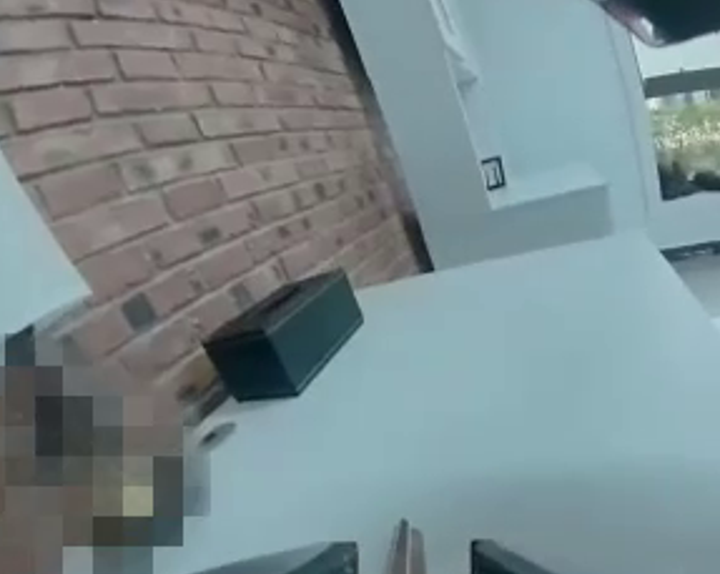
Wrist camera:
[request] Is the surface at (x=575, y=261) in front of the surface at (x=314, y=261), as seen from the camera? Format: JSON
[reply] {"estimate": true}
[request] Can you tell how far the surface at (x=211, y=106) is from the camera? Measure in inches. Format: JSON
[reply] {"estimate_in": 26.2}
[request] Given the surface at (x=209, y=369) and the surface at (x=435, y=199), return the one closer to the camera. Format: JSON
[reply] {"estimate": "surface at (x=209, y=369)"}
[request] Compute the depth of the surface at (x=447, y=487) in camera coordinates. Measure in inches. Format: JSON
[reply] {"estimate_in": 9.0}
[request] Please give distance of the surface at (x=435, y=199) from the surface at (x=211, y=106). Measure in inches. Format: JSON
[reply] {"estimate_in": 29.4}
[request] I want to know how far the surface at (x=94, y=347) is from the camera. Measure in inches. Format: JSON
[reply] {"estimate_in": 16.4}
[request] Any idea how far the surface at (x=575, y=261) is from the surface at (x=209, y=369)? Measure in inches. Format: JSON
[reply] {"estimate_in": 22.8}
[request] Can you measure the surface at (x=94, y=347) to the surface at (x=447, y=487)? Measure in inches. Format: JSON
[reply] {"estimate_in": 17.1}
